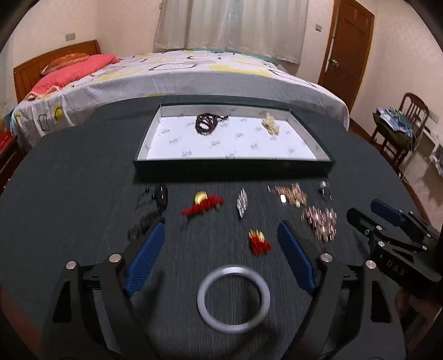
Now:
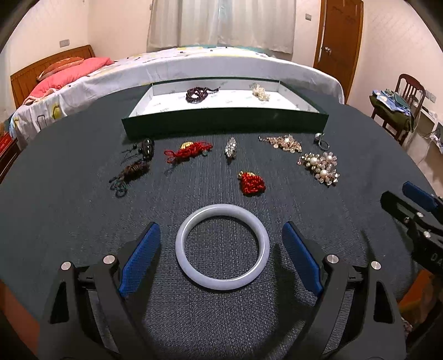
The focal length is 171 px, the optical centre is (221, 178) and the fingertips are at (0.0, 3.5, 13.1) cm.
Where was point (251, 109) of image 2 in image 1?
[264, 160]
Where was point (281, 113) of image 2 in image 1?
[292, 163]
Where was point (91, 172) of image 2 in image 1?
[101, 216]
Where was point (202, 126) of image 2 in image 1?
[214, 174]
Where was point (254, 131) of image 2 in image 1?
[264, 179]
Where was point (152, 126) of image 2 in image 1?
[165, 170]
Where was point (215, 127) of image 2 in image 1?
[227, 175]
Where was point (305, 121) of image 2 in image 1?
[312, 168]
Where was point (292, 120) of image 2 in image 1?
[299, 168]
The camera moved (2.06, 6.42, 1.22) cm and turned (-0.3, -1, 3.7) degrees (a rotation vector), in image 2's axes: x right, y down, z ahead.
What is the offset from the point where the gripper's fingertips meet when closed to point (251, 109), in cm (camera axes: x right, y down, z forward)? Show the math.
Match in image 1: (264, 160)
Lens distortion: too large to triangulate
Estimated depth ≈ 21.9 cm
Right of the camera ≈ 4.1 cm
Down from the camera ≈ -9.5 cm
Offset = (right, down, depth) - fingertips = (4.1, -9.5, 21.9) - (0.0, 3.5, 13.1) = (4.1, -13.0, 8.8) cm
If I closed now, would that point be between the fingertips? no
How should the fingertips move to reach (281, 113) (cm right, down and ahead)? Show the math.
Match in image 1: (292, 163)
Lens distortion: too large to triangulate
Estimated depth ≈ 22.8 cm
Right of the camera ≈ 8.9 cm
Down from the camera ≈ -9.6 cm
Offset = (right, down, depth) - fingertips = (8.9, -9.6, 22.8) - (0.0, 3.5, 13.1) = (8.9, -13.1, 9.7) cm
If I closed now, would that point be between the fingertips? no
